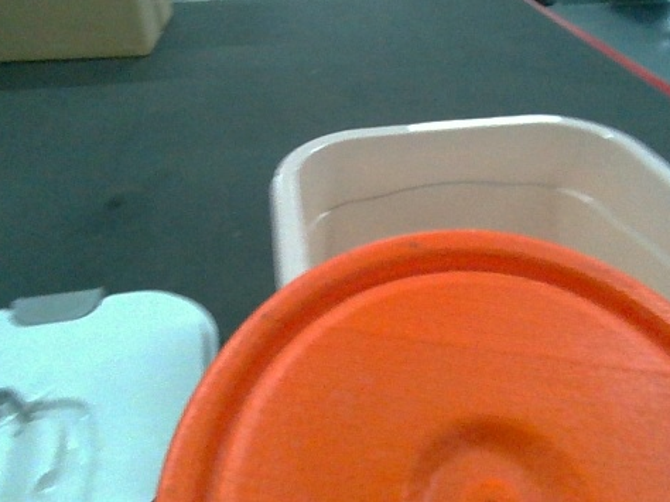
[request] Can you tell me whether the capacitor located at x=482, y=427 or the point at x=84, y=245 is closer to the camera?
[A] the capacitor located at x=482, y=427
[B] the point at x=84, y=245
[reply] [A] the capacitor located at x=482, y=427
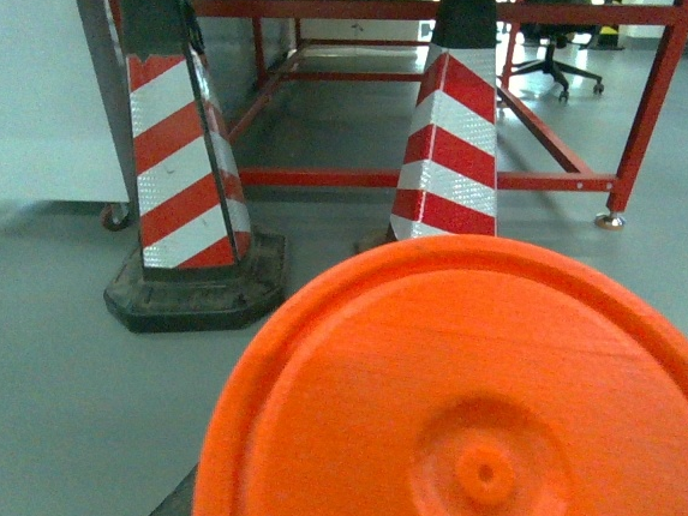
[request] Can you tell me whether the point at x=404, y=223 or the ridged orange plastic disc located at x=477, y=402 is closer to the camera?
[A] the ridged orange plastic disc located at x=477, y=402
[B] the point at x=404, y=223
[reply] [A] the ridged orange plastic disc located at x=477, y=402
